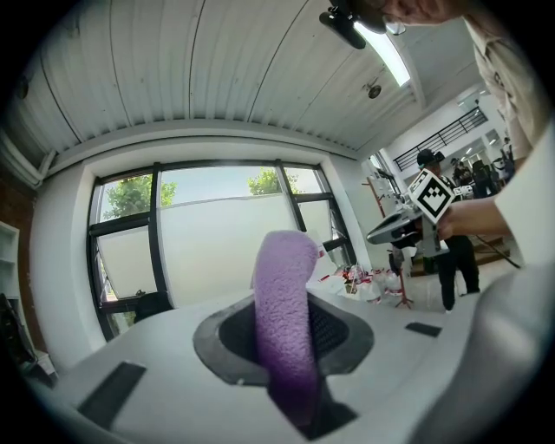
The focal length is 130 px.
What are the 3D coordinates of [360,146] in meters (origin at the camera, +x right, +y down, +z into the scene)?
(2.026, -1.886, 2.686)

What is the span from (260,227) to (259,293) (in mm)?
1532

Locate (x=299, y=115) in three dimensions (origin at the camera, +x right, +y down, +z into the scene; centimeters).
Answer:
(29.6, -153.6, 156.0)

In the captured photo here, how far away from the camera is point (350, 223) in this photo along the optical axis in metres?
2.051

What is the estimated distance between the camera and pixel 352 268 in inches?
70.22

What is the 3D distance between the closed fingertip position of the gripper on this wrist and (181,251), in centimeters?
145.8

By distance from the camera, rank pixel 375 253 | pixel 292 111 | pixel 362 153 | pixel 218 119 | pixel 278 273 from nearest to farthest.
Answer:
pixel 278 273 < pixel 218 119 < pixel 292 111 < pixel 375 253 < pixel 362 153

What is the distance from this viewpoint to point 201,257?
1210mm

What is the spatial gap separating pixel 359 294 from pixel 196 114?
300.4 cm

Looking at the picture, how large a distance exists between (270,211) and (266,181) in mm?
473

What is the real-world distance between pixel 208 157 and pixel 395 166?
8.235 metres

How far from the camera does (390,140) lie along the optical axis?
2109 millimetres

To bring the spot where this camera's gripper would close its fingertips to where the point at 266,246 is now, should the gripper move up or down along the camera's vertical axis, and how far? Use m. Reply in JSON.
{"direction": "up", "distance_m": 0.035}

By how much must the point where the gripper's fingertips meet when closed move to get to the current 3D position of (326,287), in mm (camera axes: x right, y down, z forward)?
(386, 488, 874)

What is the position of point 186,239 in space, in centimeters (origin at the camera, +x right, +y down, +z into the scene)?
(-96.9, 18.2, 119.0)

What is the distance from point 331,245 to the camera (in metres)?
2.019

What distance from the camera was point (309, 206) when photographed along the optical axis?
2.074m

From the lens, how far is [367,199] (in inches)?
77.61

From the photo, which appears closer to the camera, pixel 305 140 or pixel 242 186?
pixel 242 186

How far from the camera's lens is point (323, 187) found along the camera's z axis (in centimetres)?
236.3

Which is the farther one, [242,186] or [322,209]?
[322,209]

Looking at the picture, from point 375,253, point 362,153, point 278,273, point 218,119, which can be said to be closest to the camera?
point 278,273

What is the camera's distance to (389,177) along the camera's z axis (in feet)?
16.643

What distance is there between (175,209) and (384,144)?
4.043m

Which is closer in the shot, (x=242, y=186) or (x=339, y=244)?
(x=242, y=186)

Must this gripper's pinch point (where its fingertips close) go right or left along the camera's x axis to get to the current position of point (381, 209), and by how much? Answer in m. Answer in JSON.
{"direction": "right", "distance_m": 1.156}

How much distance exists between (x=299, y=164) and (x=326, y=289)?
205.0 centimetres
